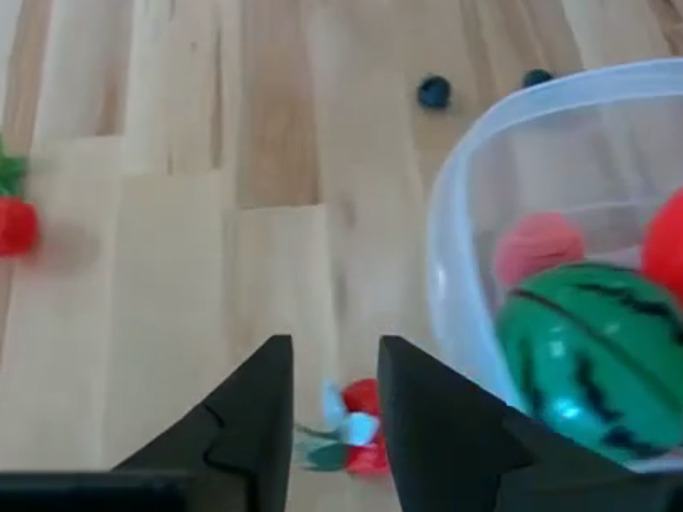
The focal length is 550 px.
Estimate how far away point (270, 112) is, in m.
0.255
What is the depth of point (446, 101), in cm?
24.8
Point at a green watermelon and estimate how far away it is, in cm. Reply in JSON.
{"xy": [594, 352], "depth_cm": 14.7}
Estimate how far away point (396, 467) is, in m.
0.093
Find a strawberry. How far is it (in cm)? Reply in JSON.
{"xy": [359, 455], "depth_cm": 18.3}
